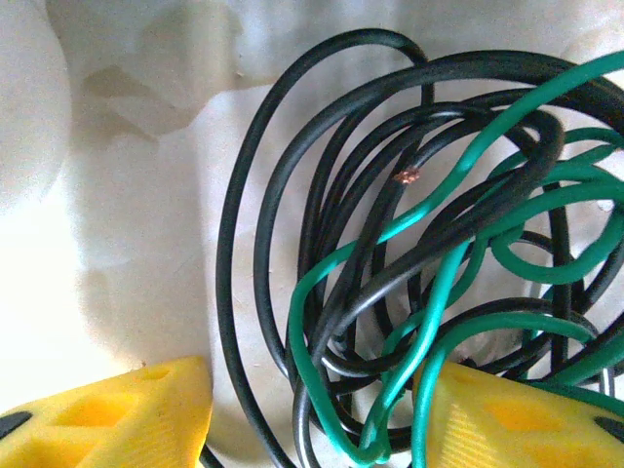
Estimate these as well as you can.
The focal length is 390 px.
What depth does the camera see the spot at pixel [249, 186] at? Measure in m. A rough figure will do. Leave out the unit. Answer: 0.09
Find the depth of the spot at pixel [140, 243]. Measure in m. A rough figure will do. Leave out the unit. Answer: 0.09
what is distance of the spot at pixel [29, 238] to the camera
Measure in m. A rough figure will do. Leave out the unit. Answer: 0.09
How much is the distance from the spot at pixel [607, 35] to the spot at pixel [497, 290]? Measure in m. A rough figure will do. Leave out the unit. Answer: 0.08
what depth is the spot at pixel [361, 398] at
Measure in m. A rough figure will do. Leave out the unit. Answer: 0.10
